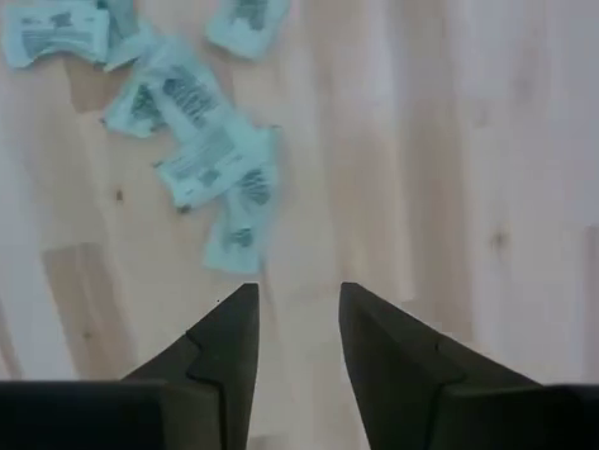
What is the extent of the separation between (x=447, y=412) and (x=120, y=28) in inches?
8.88

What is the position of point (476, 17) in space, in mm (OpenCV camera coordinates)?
(94, -111, 228)

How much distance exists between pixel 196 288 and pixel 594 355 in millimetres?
255

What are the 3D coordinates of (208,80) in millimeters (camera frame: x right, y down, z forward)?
(-49, -77, 215)

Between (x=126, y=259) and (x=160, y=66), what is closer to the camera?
(x=160, y=66)

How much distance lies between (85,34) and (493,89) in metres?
0.22

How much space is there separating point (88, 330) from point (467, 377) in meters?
0.24

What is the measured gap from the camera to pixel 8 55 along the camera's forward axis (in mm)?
205

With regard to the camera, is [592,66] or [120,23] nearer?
[120,23]

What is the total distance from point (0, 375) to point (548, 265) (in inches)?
13.66

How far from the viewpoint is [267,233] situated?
0.786 ft

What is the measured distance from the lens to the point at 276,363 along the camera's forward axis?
0.842ft

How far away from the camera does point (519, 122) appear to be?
0.24 m

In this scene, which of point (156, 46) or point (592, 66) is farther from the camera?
point (592, 66)

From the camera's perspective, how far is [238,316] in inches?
3.24

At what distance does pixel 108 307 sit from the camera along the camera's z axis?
0.782 feet

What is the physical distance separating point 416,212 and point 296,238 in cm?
7.1

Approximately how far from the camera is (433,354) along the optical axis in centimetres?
7.0

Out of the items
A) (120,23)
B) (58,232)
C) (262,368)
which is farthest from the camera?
(262,368)

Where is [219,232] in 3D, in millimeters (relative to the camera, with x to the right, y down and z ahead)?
(-47, 4, 236)

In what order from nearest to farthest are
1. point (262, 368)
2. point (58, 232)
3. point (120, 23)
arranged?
point (120, 23) → point (58, 232) → point (262, 368)

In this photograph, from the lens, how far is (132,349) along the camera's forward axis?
0.804ft

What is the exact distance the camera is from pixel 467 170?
244mm
